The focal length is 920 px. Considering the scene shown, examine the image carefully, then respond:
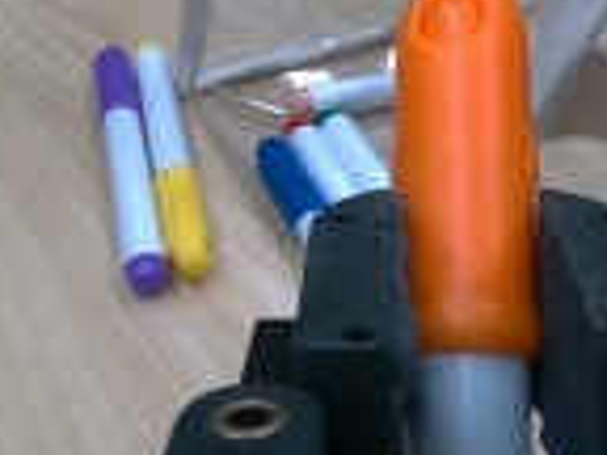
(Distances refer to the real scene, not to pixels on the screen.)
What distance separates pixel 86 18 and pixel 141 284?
17.9cm

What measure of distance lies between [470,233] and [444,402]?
19 mm

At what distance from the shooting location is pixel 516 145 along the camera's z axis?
11.2 centimetres

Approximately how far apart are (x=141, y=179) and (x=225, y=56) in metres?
0.102

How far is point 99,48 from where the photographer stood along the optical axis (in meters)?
0.426

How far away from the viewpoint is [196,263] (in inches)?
12.71

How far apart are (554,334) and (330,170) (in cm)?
26.2

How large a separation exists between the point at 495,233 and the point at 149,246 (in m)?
0.234

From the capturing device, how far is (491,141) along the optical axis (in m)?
0.110

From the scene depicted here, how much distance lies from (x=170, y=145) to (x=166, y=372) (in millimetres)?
97

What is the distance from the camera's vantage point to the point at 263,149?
1.188ft

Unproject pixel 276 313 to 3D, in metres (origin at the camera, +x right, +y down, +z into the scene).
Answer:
(-0.009, 0.030, 0.323)

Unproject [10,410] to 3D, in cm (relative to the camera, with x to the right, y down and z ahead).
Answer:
(-8.9, 5.6, 29.3)

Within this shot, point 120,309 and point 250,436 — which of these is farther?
point 120,309

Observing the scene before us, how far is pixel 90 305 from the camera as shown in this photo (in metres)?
0.322

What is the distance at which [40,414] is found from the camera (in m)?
0.292

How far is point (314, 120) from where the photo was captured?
0.385m

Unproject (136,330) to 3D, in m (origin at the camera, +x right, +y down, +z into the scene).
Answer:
(-0.055, 0.035, 0.316)

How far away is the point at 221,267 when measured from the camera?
0.337 m

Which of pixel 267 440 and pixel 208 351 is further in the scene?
pixel 208 351
